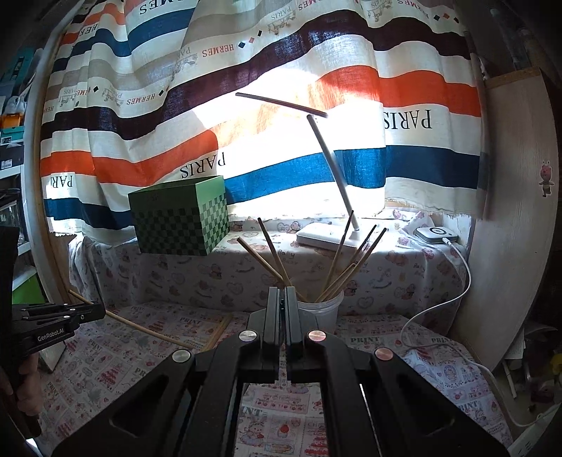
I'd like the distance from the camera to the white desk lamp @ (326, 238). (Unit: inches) 14.8 inches
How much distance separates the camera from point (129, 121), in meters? 0.382 meters
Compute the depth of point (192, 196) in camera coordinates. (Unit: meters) 0.338 meters
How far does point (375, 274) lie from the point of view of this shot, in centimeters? 36.9 centimeters
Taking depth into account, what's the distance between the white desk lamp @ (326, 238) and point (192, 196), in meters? 0.243 meters
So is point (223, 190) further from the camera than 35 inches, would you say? no
